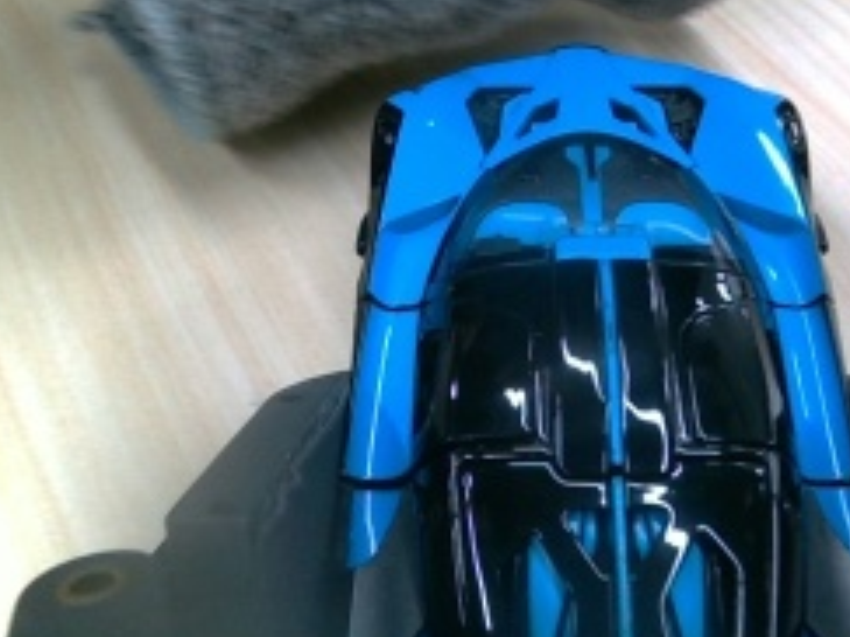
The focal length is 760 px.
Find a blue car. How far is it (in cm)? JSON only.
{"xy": [596, 449], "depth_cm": 7.1}
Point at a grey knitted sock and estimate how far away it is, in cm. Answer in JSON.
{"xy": [243, 29], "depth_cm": 14.3}
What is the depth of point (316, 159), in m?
0.177
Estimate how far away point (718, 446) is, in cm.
7.2
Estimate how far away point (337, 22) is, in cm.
14.5
